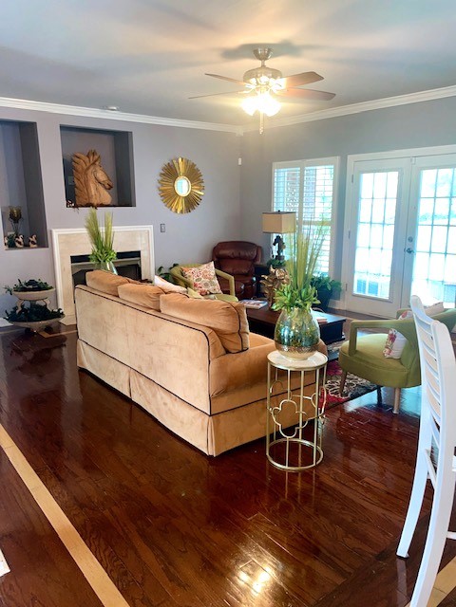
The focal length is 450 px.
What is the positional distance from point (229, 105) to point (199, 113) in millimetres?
640

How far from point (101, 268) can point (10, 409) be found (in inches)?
70.4

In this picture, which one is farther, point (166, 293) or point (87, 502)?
point (166, 293)

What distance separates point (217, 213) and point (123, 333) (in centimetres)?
445

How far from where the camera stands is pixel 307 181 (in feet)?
21.8

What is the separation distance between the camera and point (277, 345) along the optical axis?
102 inches

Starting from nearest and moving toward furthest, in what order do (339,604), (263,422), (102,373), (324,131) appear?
1. (339,604)
2. (263,422)
3. (102,373)
4. (324,131)

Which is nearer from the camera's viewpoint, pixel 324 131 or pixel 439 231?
pixel 439 231

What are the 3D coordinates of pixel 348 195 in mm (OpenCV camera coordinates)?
(1631, -1463, 6172)

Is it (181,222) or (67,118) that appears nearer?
(67,118)

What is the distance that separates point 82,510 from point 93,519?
97 millimetres

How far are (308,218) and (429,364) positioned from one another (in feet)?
17.3

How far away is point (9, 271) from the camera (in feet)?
18.4

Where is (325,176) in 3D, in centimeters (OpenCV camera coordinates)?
(137, -178, 640)

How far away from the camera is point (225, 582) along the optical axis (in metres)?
1.83

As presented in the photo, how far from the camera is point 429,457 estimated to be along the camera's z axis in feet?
5.67

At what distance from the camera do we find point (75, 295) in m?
4.12

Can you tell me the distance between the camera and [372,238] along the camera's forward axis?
19.7 ft

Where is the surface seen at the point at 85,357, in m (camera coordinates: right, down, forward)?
(-1.28, 0.48, 4.09)

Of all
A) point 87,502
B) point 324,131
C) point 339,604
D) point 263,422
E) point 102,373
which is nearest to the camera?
point 339,604

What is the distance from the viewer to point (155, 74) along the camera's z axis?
4.32 meters

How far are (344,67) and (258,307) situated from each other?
7.88 ft

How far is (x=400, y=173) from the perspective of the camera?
557 cm
